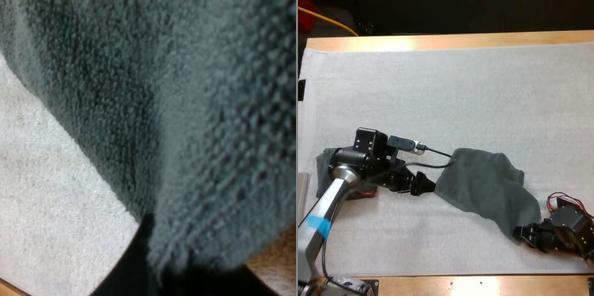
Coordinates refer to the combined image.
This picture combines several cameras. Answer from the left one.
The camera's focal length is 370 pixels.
In the comparison between pixel 102,196 and pixel 12,98, the closer to the camera is pixel 102,196.
Of pixel 279,277 and pixel 38,116, nearest the camera position is pixel 279,277.
Along the camera's viewing axis, pixel 52,157 is 22.9 centimeters out.
The distance from pixel 52,157 to pixel 38,116 is 2.7 centimeters.
